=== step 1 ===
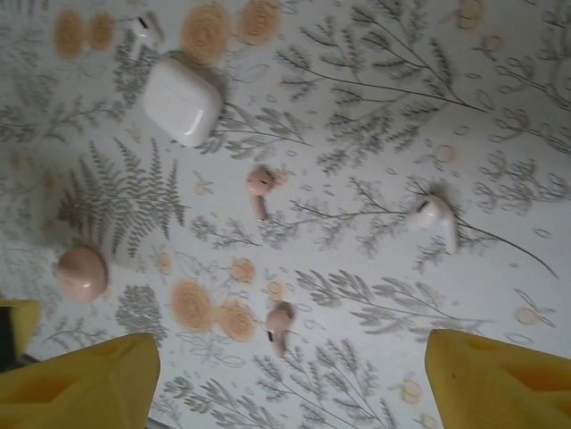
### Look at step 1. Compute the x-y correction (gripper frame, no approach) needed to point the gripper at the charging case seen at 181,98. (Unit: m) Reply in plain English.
In the wrist camera view, aligning the jaws with the charging case seen at 181,98 takes a move of 0.068 metres left and 0.045 metres up.

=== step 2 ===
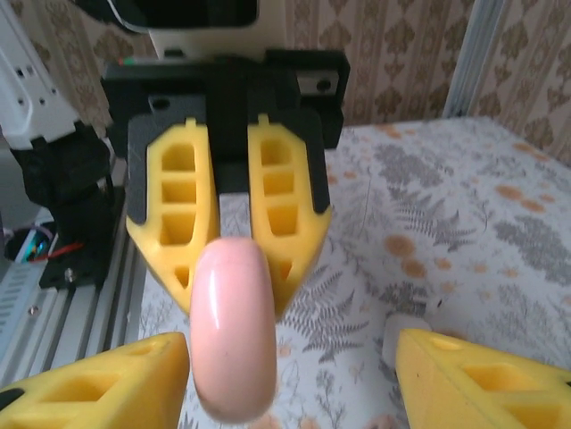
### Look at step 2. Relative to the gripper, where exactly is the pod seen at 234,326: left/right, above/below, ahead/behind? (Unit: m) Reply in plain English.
In gripper coordinates, the offset from the fingertips to the pod seen at 234,326 is 0.014 metres left, 0.015 metres up and 0.008 metres back.

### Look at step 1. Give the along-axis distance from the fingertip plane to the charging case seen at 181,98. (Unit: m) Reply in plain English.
For the fingertips to be even with the charging case seen at 181,98, the arm must advance 0.164 metres.

